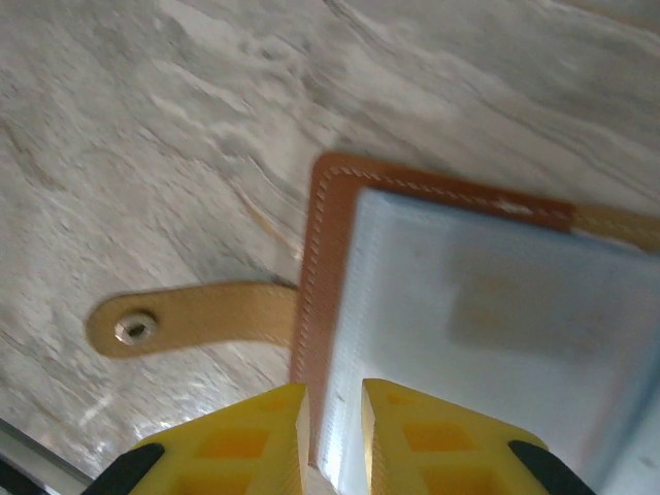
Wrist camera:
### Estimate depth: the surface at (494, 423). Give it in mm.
69

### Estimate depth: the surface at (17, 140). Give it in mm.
146

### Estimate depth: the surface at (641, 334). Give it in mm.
75

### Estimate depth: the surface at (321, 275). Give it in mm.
107

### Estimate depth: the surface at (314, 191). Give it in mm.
102

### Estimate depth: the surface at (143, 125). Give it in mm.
120

